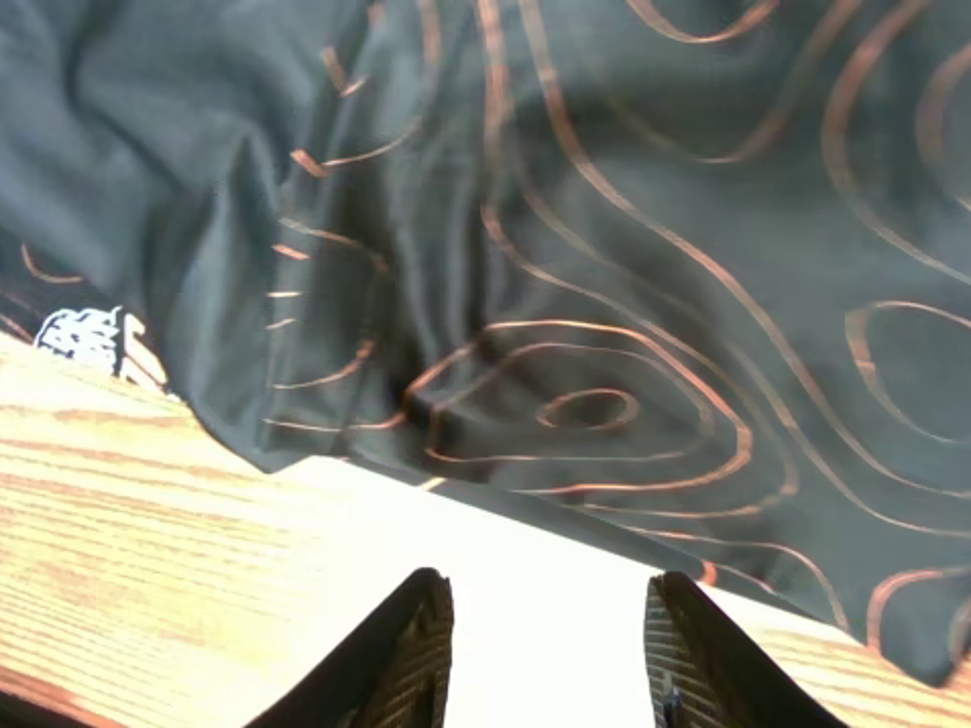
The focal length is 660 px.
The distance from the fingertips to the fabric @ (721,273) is 9 cm.
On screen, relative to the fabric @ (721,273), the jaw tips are lower.
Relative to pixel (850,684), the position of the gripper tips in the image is higher.
